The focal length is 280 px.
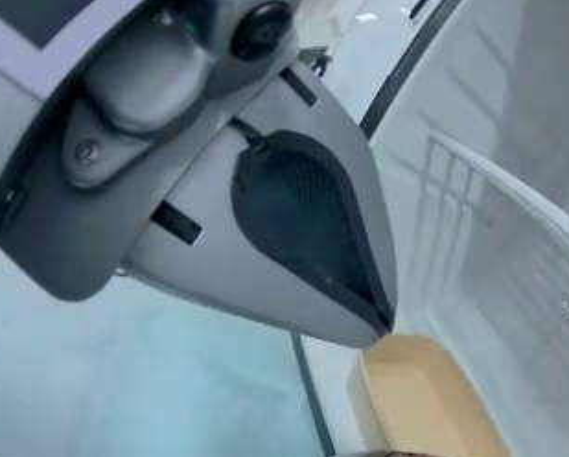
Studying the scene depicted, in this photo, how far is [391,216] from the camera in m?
0.26

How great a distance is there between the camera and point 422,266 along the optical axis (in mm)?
297

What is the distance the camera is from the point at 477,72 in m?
0.19

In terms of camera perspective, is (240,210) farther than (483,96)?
No

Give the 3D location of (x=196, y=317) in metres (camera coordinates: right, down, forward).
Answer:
(-0.098, 0.090, 0.300)

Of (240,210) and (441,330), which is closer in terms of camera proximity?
(240,210)

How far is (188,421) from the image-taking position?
0.673ft

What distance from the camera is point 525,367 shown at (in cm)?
19.1

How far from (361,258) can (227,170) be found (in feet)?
0.21

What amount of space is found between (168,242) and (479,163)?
181 mm

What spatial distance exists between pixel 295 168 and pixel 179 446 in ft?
0.72

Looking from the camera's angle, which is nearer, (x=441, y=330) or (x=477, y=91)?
(x=477, y=91)

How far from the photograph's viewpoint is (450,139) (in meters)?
0.20

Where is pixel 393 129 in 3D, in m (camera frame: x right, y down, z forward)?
(0.080, -0.082, 0.215)

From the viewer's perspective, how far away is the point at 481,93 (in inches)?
7.71

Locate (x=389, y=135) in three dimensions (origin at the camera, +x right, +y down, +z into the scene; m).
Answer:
(0.078, -0.078, 0.217)

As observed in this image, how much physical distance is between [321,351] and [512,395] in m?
0.23

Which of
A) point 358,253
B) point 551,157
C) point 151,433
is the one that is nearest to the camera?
point 358,253

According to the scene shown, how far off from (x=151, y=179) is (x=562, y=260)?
1.086 feet

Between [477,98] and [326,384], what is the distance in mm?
289

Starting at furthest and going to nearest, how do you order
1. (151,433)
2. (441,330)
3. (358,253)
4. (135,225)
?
1. (441,330)
2. (151,433)
3. (358,253)
4. (135,225)

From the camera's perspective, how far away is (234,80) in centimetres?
10.7

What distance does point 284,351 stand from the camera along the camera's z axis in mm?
285
